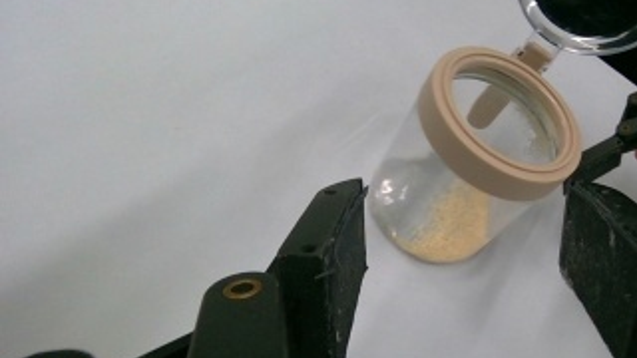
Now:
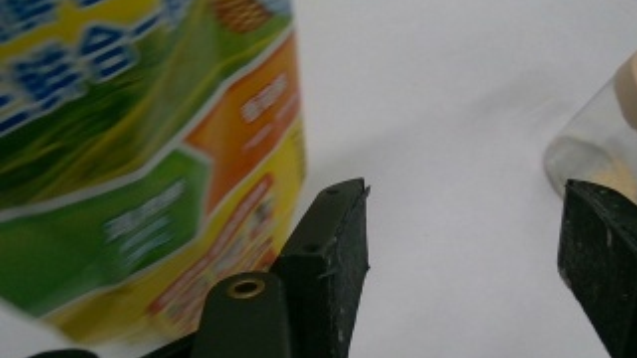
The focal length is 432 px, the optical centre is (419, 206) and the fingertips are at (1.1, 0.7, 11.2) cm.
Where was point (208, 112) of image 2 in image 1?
out of view
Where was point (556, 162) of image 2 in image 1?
[385, 195]
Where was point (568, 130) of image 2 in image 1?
[394, 153]
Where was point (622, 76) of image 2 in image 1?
[424, 98]
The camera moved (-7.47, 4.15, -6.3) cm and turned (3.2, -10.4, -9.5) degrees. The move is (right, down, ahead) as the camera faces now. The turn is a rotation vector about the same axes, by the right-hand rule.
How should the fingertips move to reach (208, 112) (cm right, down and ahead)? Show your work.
In image 1: out of view, so can't triangulate
Depth ≈ 12.4 cm
Right of the camera = (x - centre x) · depth / focal length = (208 - 419) · 12.4 / 432 = -6.1 cm
Down from the camera = (y - centre y) · depth / focal length = (112 - 206) · 12.4 / 432 = -2.7 cm
Offset = (right, down, depth) - fingertips = (-6.1, -2.7, 12.4) - (1.1, 0.7, 11.2) = (-7.2, -3.4, 1.2) cm
Is that point where the fingertips would close? no
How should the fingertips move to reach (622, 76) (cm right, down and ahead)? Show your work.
In image 1: (424, 98)
Lens distortion: small
Corrected for the turn = (424, 98) rotated by (-3.2, 10.4, 9.5) degrees = (519, 130)
Shift in x = 519 - 622 = -103 px
Pixels from centre = 519 - 419 = 100 px
Depth = (focal length · move right - pixels from centre · move ahead) / shift = (432 · (-7.47) - 100 · (-6.3)) / (-103) = (-3227.04 - (-630)) / (-103) = -2597.04 / (-103) = 25.2 cm
Right of the camera = (x - centre x) · depth / focal length = (622 - 419) · 25.2 / 432 = 11.8 cm
Down from the camera = (y - centre y) · depth / focal length = (76 - 206) · 25.2 / 432 = -7.6 cm
Offset = (right, down, depth) - fingertips = (11.8, -7.6, 25.2) - (1.1, 0.7, 11.2) = (10.7, -8.3, 14.0) cm
Is that point where the fingertips would close? no
